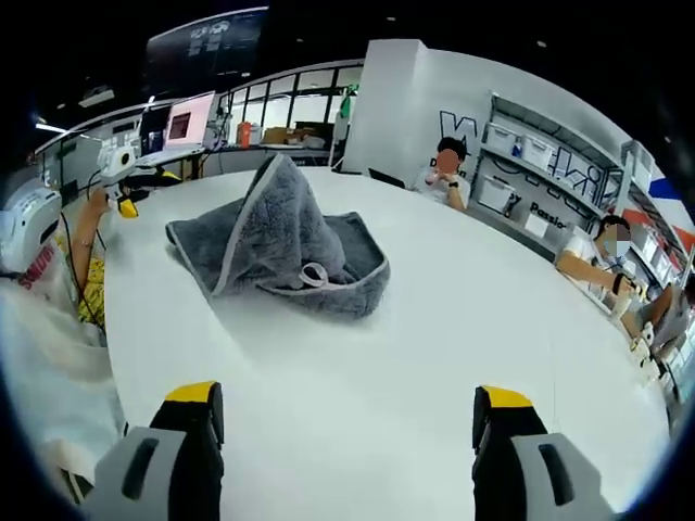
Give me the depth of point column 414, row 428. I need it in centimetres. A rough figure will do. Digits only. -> 17
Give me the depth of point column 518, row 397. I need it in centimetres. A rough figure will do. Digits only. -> 7
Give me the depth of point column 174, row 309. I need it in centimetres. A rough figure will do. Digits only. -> 22
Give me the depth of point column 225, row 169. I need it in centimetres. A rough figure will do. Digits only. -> 179
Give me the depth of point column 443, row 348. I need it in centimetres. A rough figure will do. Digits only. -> 25
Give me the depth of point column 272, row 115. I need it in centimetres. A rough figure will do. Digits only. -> 385
